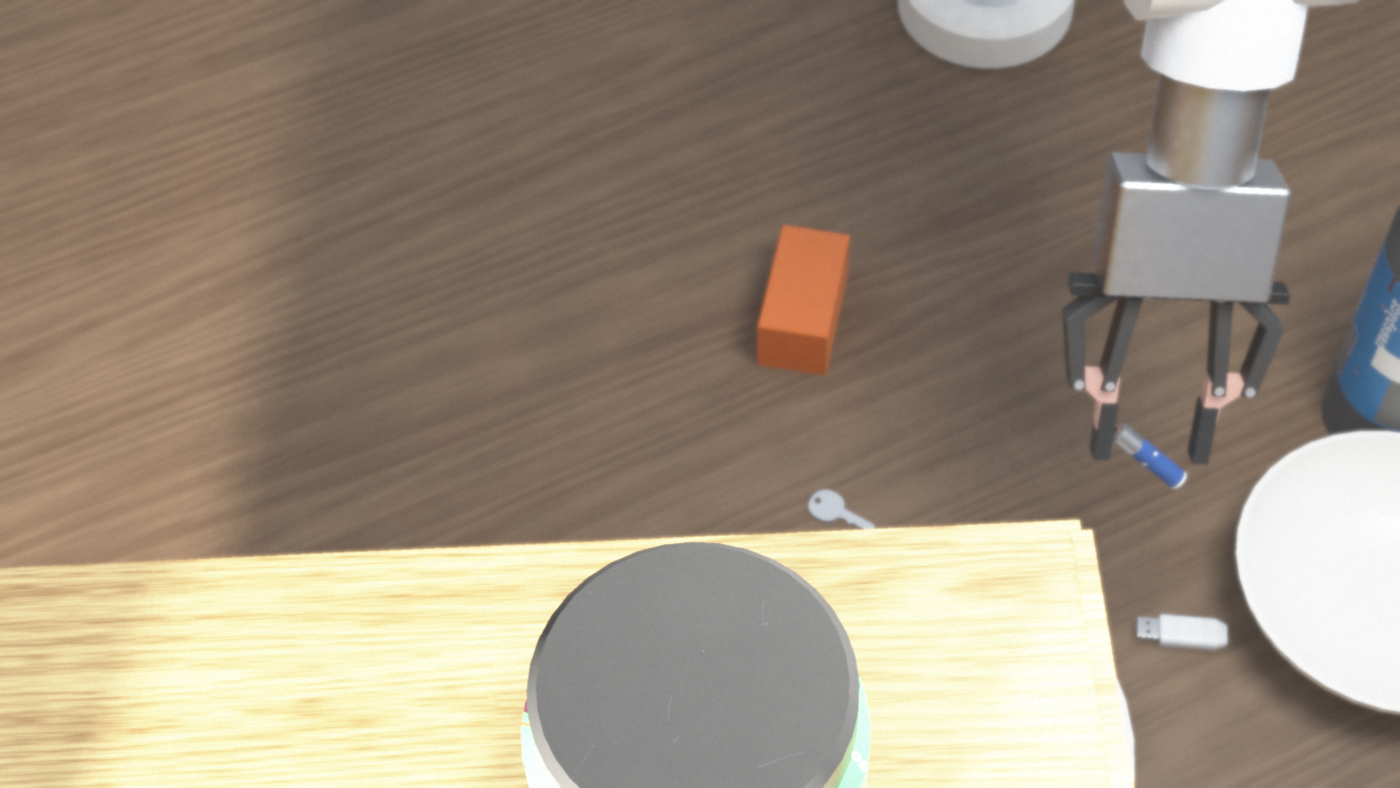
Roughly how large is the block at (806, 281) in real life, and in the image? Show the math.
Actual span ~ 8.5 cm
Endpoints: (787, 369), (817, 231)
Span in the image = sqrt((817 - 787)**2 + (369 - 231)**2) = 141 px
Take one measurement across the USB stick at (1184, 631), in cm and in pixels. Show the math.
Actual span ~ 4.7 cm
Endpoints: (1136, 628), (1226, 635)
Span in the image = sqrt((1226 - 1136)**2 + (635 - 628)**2) = 90 px
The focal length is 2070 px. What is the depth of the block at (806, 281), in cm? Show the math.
Distance from the camera = focal length * actual span / span in the image = 2070 * 8.5 / 141 = 124.8 cm
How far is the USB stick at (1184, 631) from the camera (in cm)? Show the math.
Distance from the camera = focal length * actual span / span in the image = 2070 * 4.7 / 90 = 108.1 cm
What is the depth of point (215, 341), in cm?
125.1
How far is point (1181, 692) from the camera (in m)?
1.10
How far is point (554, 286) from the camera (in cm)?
126.7
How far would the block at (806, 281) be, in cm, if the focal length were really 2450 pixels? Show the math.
Distance from the camera = focal length * actual span / span in the image = 2450 * 8.5 / 141 = 147.7 cm
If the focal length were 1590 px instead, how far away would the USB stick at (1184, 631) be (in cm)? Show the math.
Distance from the camera = focal length * actual span / span in the image = 1590 * 4.7 / 90 = 83.0 cm
